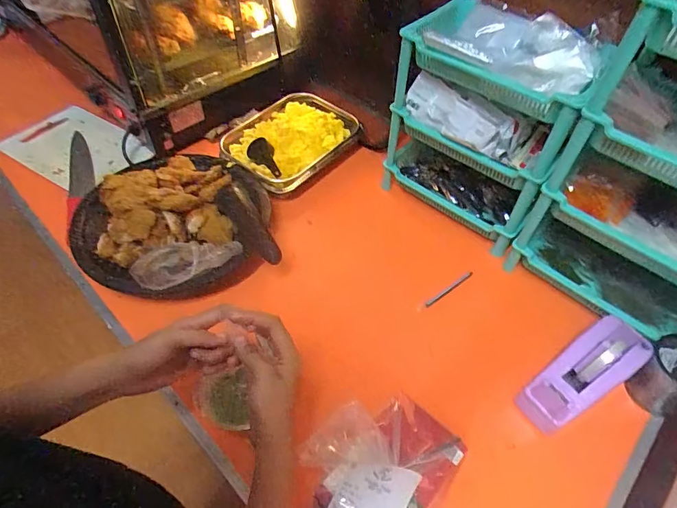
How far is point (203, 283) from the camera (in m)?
0.73
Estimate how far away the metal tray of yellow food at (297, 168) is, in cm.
96.8
